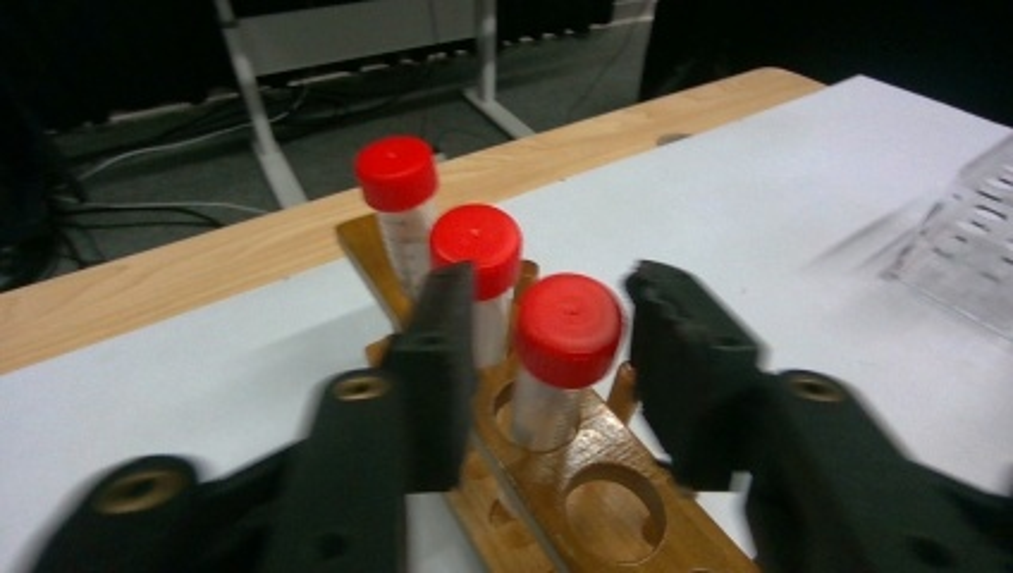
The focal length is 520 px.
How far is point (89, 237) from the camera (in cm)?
129.0
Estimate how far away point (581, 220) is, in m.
0.34
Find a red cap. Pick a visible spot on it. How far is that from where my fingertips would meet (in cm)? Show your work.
Where the fingertips would meet: pixel (550, 321), depth ≈ 11.4 cm
Red cap: pixel (476, 232), depth ≈ 10.0 cm
Forward = object depth − fingertip depth = 10.0 − 11.4 = -1.4 cm
Right of the fingertips ≈ -1.5 cm
Down from the fingertips ≈ -1.8 cm
Straight-line distance = √(forward² + right² + down²) = √((-1.4)² + (-1.5)² + (-1.8)²) = 2.7 cm
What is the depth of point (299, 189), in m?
1.41
